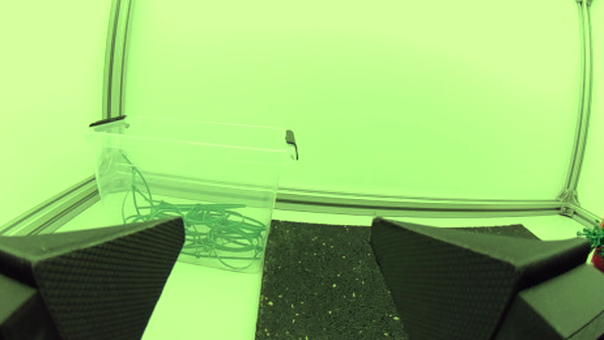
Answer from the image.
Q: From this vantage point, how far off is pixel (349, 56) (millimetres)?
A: 583 millimeters
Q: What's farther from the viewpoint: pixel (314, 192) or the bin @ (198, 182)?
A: pixel (314, 192)
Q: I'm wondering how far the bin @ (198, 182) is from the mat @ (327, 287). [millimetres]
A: 204 millimeters
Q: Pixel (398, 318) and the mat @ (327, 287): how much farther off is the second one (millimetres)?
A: 53 millimeters
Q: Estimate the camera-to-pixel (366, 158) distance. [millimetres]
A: 645 millimeters
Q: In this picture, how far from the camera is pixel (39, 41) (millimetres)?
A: 291 millimeters
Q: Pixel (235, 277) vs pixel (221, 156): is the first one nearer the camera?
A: no
